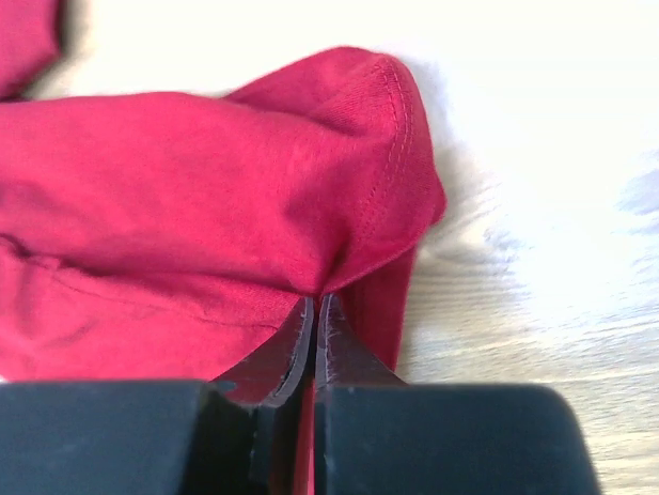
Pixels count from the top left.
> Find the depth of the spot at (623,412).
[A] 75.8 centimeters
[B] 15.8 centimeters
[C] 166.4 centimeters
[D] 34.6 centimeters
B
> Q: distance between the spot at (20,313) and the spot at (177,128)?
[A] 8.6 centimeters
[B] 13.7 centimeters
B
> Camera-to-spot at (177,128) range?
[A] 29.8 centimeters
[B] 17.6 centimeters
B
